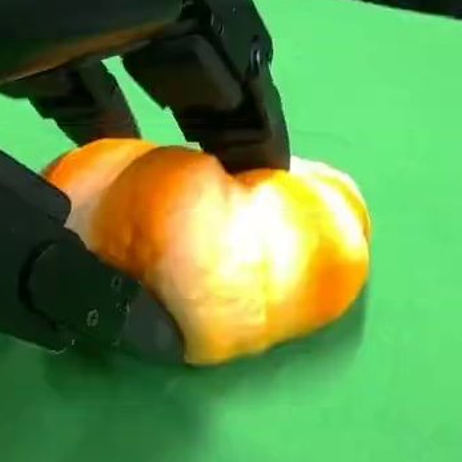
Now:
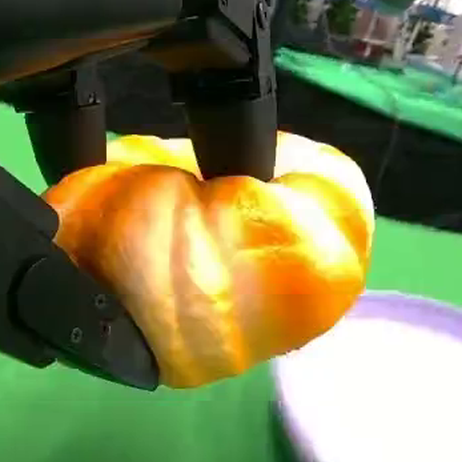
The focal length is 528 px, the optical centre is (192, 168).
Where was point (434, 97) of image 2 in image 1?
out of view
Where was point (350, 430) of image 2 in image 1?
out of view
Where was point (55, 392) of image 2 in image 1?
hidden
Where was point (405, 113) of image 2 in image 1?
out of view
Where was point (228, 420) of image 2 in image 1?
out of view
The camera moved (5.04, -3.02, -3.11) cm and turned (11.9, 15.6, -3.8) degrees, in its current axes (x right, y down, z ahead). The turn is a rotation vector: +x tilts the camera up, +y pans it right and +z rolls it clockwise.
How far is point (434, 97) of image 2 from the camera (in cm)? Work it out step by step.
In image 1: out of view, so can't triangulate
Depth by eye ≈ 94.0 cm
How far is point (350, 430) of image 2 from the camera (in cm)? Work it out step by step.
In image 1: out of view, so can't triangulate
Depth by eye ≈ 23.3 cm
